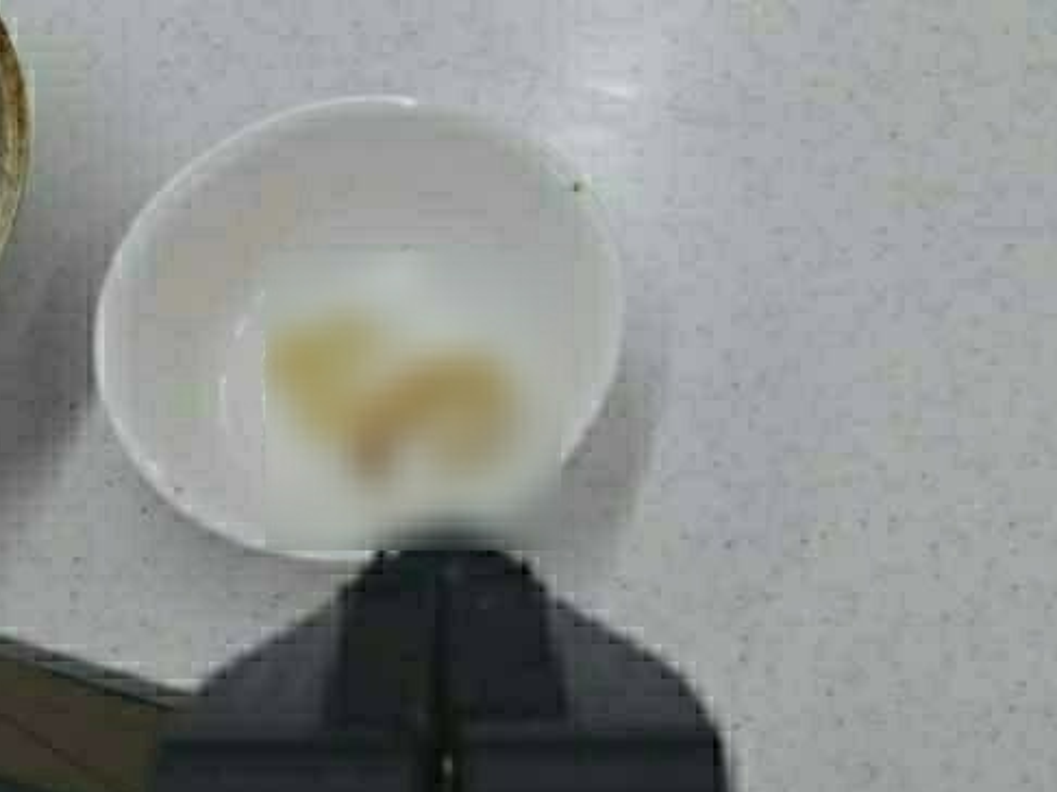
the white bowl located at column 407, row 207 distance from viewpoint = 41 centimetres
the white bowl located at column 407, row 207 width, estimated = 14 centimetres
